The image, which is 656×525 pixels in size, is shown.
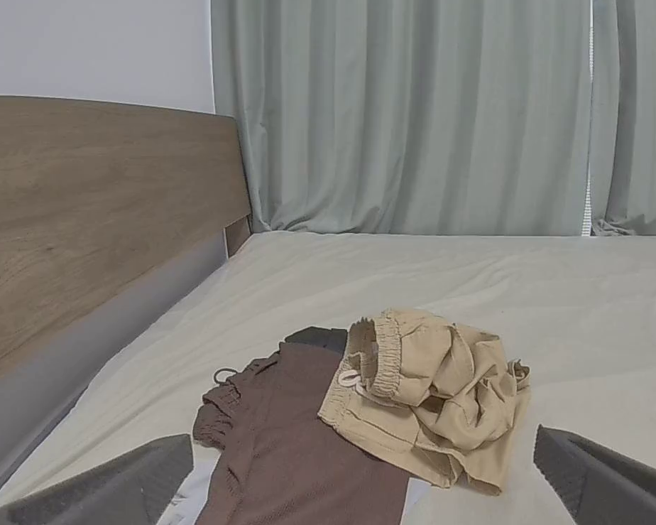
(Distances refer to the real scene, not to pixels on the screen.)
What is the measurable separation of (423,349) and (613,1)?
163.0 cm

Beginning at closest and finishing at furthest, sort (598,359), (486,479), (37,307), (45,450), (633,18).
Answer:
(486,479) → (45,450) → (37,307) → (598,359) → (633,18)

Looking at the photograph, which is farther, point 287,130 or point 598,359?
point 287,130

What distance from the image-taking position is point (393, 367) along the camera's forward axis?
16.75 inches

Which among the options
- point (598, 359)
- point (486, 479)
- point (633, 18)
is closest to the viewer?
point (486, 479)

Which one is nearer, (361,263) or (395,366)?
(395,366)

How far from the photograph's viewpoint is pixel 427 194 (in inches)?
55.78

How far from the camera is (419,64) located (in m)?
1.263

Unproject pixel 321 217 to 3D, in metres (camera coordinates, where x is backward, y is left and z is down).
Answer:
(-1.488, 0.026, -0.184)

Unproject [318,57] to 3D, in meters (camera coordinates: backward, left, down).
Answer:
(-1.289, 0.045, -0.776)

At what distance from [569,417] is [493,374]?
132mm

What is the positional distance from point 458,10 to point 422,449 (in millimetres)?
1447

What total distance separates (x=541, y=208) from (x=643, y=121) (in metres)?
0.592

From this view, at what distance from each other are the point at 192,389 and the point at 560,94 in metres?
1.569

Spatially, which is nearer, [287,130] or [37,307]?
[37,307]

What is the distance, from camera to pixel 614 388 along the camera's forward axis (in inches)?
18.82

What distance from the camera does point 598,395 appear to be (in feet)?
1.548

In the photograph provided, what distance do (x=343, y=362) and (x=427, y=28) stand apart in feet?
4.194

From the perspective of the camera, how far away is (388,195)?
1.434 meters

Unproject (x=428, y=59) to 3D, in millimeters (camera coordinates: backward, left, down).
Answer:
(-1233, -367, -760)

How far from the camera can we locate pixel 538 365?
1.862 ft

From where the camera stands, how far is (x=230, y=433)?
1.392 feet

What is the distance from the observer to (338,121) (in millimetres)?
1341
